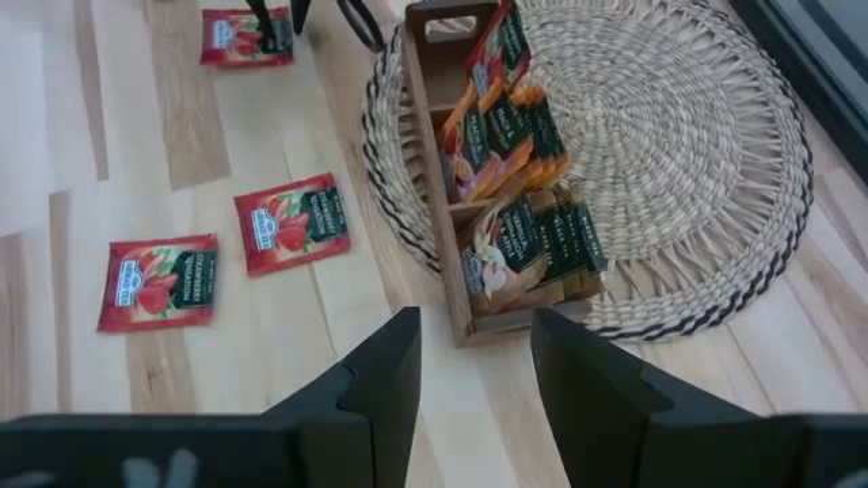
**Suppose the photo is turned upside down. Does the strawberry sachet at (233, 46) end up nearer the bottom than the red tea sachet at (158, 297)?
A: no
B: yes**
B

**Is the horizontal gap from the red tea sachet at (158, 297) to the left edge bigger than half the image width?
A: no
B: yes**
A

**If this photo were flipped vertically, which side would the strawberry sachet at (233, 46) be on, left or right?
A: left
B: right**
A

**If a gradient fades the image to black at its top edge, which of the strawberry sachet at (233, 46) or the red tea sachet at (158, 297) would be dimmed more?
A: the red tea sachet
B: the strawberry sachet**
B

